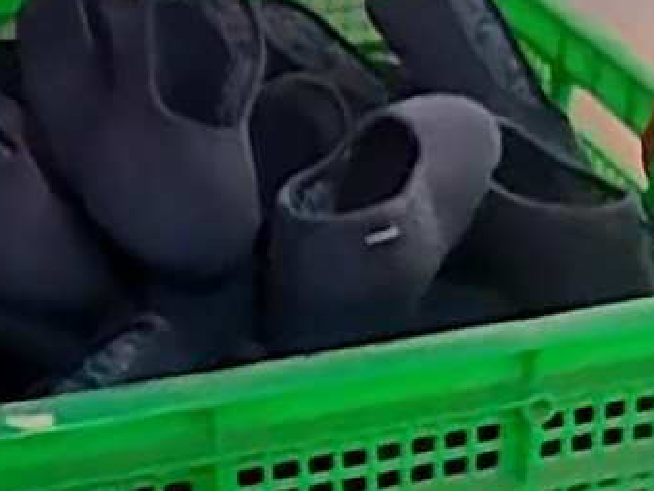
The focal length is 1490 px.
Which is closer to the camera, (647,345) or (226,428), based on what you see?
(226,428)

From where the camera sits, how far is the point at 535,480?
0.764m

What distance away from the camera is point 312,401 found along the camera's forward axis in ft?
2.263

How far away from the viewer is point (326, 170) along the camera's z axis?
35.31 inches

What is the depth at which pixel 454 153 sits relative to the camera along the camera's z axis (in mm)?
904

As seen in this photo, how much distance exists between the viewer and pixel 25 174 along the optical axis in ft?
2.787

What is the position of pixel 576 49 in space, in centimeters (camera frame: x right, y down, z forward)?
(18.6, -14.7, 110.4)

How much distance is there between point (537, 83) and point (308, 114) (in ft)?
0.970

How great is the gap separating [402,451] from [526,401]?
6.6cm

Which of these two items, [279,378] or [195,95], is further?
[195,95]

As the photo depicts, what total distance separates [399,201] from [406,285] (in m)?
0.062

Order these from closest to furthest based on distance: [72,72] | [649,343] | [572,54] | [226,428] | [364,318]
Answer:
[226,428], [649,343], [364,318], [72,72], [572,54]

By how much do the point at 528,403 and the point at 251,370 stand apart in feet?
0.482

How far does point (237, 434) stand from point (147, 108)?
0.255m

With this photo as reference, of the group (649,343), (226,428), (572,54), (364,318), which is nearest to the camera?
(226,428)

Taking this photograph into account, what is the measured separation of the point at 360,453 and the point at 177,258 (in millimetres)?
212

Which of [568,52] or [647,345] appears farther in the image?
[568,52]

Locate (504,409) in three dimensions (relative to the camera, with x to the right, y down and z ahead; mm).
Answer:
(88, 81, 734)

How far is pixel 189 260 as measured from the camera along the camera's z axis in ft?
2.896

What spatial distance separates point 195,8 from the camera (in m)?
0.981

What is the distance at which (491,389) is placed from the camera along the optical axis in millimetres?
722

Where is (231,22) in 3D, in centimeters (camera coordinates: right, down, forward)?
(-6.3, -14.8, 98.4)

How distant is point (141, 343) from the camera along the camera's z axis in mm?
778
